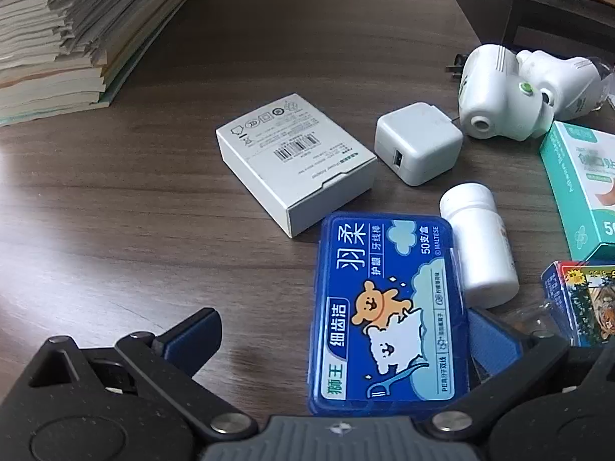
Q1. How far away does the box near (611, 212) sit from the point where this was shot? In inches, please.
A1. 6.9 in

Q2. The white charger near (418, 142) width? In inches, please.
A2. 1.9 in

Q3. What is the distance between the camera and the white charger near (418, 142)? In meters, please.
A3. 0.202 m

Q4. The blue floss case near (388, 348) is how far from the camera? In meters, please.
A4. 0.132 m

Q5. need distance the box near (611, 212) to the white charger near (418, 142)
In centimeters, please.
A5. 12.1 cm

